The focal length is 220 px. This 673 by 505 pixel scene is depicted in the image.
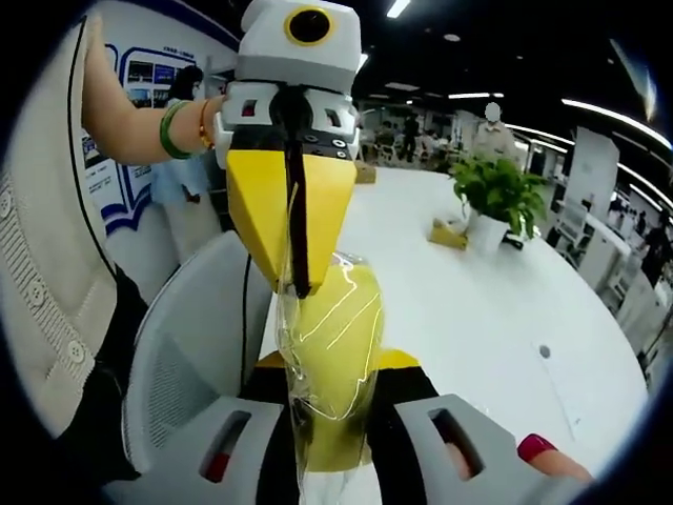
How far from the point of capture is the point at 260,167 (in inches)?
2.72

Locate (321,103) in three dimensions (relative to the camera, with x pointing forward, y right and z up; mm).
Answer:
(109, -10, 84)

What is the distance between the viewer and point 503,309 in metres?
0.42

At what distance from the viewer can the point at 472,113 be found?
388.8 cm

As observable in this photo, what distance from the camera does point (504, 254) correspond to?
2.121 feet

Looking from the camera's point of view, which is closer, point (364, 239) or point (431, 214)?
point (364, 239)

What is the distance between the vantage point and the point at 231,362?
1.067 ft

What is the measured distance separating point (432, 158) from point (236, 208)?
222.60 inches

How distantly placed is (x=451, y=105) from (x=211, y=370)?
6094 mm

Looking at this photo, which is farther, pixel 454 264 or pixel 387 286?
pixel 454 264

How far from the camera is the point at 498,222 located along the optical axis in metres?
0.56

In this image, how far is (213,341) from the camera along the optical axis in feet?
1.01

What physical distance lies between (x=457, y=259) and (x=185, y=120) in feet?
2.34

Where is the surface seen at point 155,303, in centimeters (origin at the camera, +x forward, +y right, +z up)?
(22.6, -25.6, -7.6)

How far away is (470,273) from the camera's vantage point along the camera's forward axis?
55.2 cm

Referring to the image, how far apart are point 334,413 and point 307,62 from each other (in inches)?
6.90

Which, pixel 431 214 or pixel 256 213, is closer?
pixel 256 213
